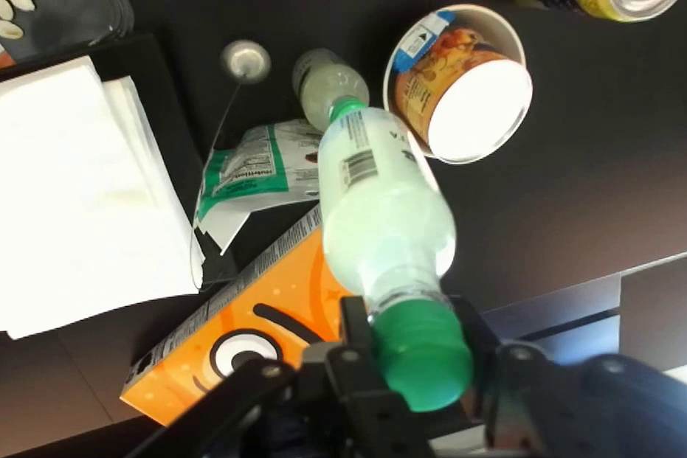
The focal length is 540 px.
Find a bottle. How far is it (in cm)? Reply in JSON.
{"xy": [327, 80], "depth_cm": 37.2}
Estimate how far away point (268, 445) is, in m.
0.117
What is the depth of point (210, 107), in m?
0.468
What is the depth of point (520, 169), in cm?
53.5
